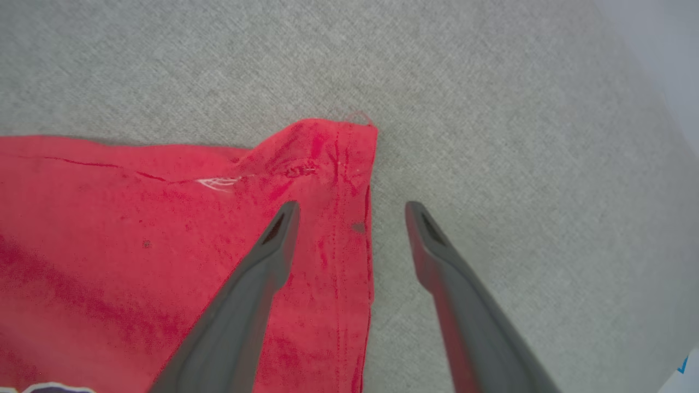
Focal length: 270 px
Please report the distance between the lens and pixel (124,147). 12.8cm
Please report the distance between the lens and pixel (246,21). 13.0cm
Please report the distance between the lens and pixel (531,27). 15.8cm
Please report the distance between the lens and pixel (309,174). 13.8cm
